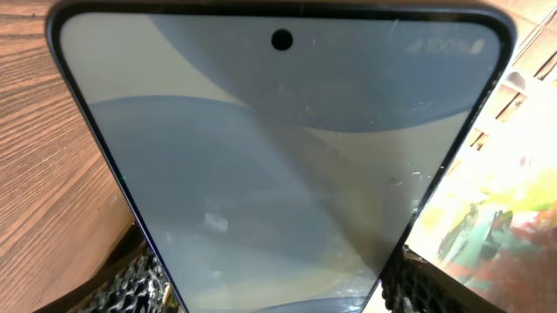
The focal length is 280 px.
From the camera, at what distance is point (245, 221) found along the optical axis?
2.93 inches

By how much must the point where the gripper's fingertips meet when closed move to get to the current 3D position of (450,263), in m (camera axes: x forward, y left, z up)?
(1.188, -0.784, -0.456)

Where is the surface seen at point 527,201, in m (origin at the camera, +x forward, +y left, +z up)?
(1.067, -0.948, -0.169)

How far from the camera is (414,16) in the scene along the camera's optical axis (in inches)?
1.83

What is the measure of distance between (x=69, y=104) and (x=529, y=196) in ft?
4.60

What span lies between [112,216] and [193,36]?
372 millimetres

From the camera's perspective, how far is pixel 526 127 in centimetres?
91.4

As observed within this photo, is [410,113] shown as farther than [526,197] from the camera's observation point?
No

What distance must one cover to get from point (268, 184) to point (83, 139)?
9.00 inches

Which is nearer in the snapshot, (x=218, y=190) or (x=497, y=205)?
(x=218, y=190)

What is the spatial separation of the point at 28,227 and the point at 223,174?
8.85 inches

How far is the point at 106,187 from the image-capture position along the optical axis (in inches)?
12.06

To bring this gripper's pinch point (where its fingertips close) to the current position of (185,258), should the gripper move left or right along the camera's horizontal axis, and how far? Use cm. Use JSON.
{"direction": "left", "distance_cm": 2.7}

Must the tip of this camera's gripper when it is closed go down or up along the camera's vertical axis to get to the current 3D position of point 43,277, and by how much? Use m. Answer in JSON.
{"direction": "down", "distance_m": 0.074}

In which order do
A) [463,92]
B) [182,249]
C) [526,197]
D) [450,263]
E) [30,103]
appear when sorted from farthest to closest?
1. [450,263]
2. [526,197]
3. [30,103]
4. [182,249]
5. [463,92]

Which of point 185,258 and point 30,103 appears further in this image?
point 30,103

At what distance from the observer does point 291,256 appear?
0.08m

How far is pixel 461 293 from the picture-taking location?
0.204 ft

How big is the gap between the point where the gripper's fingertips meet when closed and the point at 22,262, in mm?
231

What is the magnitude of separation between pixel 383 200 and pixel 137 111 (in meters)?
0.06

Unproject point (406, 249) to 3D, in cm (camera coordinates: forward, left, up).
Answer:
(8.5, -3.9, -2.8)

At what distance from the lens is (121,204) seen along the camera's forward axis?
36.8 cm

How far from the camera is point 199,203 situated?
70 millimetres

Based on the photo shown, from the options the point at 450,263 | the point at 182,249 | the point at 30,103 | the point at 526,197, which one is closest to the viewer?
the point at 182,249

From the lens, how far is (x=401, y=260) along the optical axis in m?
0.08

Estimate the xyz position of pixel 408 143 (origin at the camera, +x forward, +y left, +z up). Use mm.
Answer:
(61, -28, 3)

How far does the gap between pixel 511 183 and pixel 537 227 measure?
278 millimetres
